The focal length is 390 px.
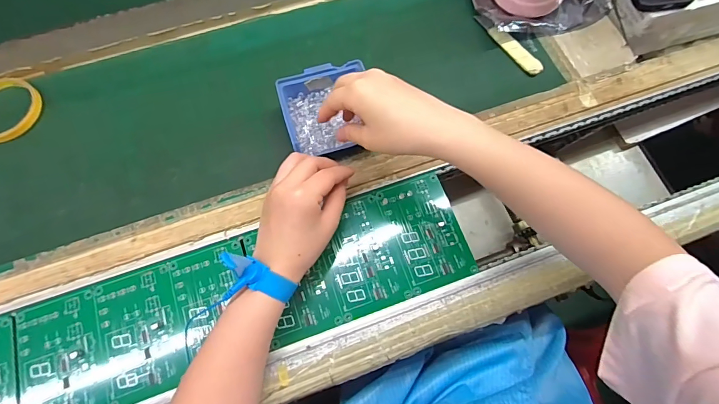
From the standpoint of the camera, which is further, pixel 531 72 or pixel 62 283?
pixel 531 72

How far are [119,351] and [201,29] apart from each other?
39.7 centimetres

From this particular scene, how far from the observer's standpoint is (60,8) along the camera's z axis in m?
1.829

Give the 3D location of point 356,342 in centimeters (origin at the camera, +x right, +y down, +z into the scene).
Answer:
(-0.3, 13.9, 38.8)

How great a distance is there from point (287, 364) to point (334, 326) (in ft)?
0.188

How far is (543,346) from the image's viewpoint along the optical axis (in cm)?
52.5

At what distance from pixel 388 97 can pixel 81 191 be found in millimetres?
372

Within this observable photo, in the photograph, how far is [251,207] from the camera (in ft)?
1.410

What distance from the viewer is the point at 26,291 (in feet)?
1.344

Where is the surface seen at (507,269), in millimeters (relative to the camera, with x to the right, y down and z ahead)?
(158, 71, 412)

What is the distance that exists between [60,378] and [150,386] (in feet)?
0.291

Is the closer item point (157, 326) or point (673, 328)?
point (673, 328)

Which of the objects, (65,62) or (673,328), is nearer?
(673,328)

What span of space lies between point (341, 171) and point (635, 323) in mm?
277

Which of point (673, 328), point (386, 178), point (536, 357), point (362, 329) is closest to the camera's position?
point (673, 328)

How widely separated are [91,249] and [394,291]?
327 mm

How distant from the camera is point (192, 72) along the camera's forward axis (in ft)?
1.609

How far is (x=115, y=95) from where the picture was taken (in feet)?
1.572

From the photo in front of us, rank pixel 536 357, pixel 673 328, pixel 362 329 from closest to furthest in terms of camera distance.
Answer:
pixel 673 328, pixel 362 329, pixel 536 357

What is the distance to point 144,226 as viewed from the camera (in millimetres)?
424

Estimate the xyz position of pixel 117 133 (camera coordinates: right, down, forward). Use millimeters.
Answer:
(-290, -83, 466)

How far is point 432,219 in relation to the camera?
438mm

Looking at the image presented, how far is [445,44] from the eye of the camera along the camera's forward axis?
51.1 cm
